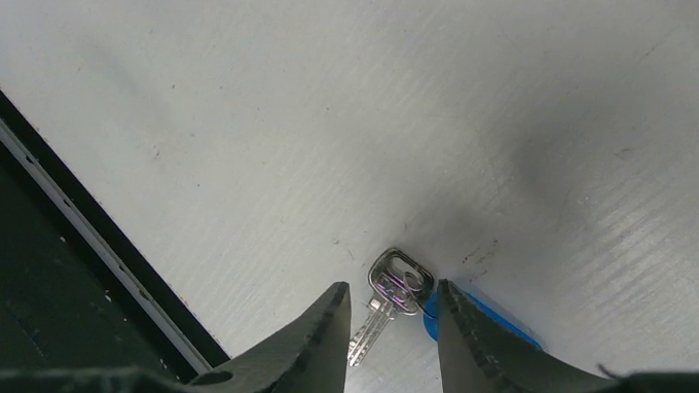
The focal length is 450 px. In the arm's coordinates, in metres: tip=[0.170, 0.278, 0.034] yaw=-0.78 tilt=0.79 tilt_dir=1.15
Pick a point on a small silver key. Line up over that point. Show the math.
Small silver key: pixel (391, 297)
Spot straight below the gripper: (412, 275)
Gap right in the image ≈ -0.009 m
Gap up in the image ≈ -0.010 m
Image right, in the arm's axes = (cos(yaw), sin(yaw)) = (cos(-0.78), sin(-0.78)) = (0.711, -0.703)
Image up, in the arm's axes = (-sin(yaw), cos(yaw)) = (0.703, 0.711)
Move = gap right × image right + gap up × image up = -0.009 × (0.711, -0.703) + (-0.010) × (0.703, 0.711) = (-0.013, -0.001) m
Goal = tip + move = (0.170, 0.278) + (-0.013, -0.001) = (0.157, 0.277) m
Length of the move = √((-0.013)² + (-0.001)²) = 0.013 m
Lined up to begin with (within 0.02 m)? 0.013 < 0.02, so yes
